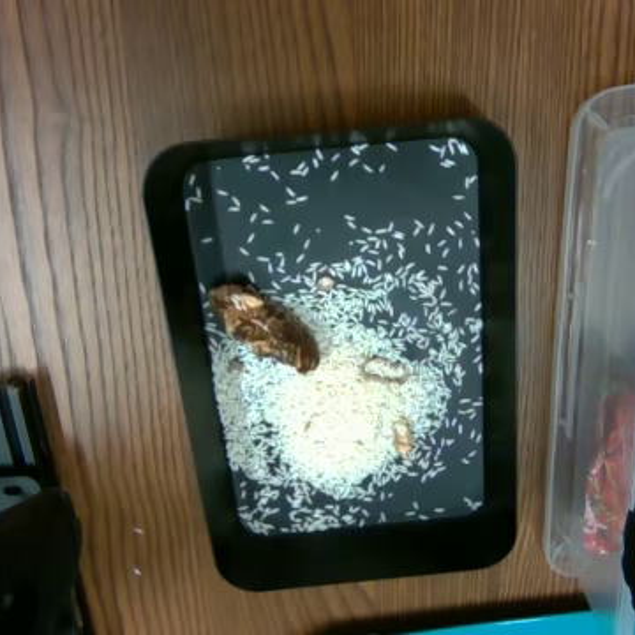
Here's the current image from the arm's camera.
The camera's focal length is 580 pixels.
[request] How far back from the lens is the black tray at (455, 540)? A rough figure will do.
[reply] Roughly 39 cm.
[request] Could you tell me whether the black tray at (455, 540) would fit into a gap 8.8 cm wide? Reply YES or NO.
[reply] NO
